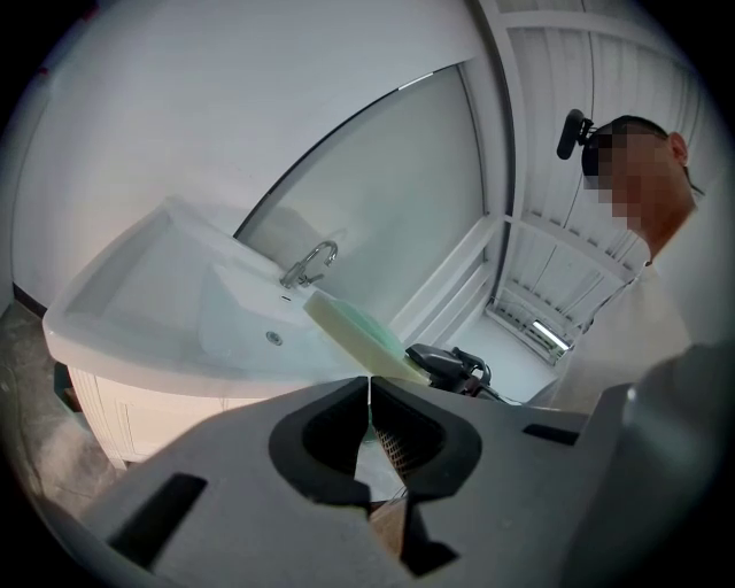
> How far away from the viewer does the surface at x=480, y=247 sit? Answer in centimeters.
166.7 cm
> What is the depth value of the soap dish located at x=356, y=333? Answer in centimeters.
12.6 cm
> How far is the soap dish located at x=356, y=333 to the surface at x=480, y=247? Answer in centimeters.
204.4 cm
